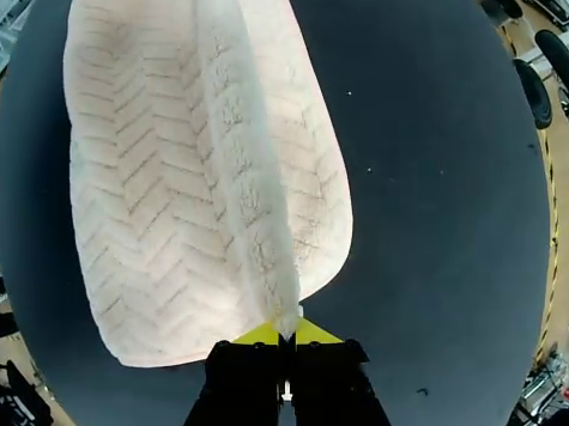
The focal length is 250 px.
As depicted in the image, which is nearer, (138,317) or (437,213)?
(138,317)

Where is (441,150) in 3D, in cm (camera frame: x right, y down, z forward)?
(11.7, -5.0, 16.0)

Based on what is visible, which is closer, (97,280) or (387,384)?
(97,280)

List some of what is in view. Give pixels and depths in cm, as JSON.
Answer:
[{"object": "towel", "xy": [177, 187], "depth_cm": 14.2}]

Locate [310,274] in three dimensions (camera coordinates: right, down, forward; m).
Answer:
(0.016, 0.036, 0.146)

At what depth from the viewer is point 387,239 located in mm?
161

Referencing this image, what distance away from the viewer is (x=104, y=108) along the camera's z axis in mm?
135

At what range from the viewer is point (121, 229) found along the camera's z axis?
13.5 cm

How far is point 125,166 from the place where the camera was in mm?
137

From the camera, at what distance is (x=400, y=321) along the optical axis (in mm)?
162

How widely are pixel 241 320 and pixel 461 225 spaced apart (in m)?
0.17

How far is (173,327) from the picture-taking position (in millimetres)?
134

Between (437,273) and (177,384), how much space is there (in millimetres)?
233

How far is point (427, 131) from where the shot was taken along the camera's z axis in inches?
6.28

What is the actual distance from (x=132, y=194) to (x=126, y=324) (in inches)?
3.33

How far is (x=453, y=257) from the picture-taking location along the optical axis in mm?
161

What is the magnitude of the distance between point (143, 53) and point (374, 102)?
179 millimetres
